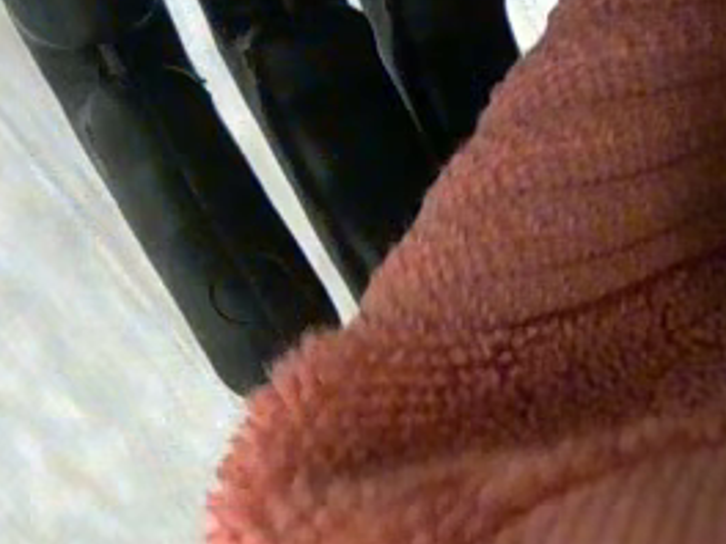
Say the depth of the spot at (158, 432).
The depth is 68.9 centimetres.
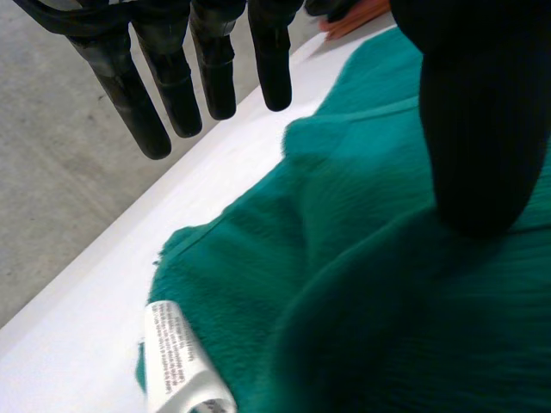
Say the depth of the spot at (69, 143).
The depth is 55.0 centimetres.
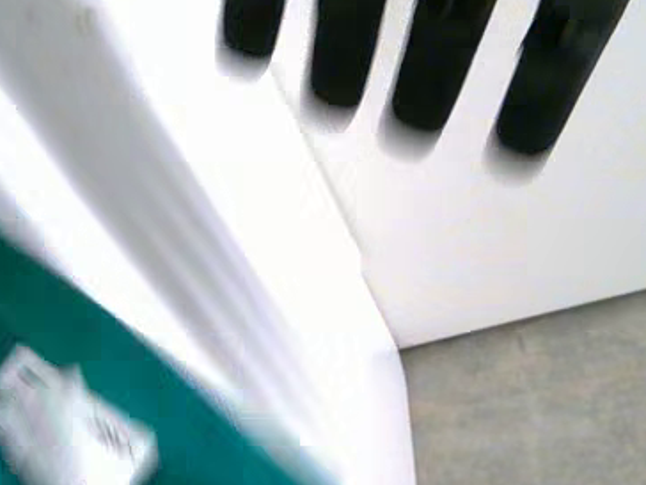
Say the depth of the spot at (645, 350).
The depth is 76.1 centimetres.
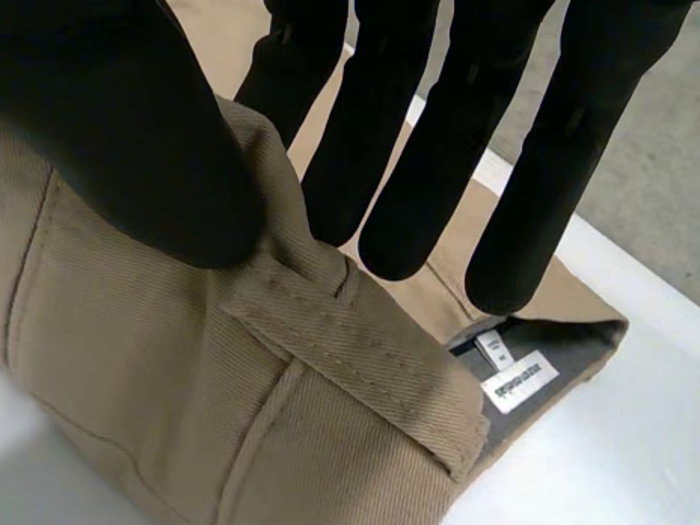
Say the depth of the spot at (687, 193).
The depth is 59.3 centimetres.
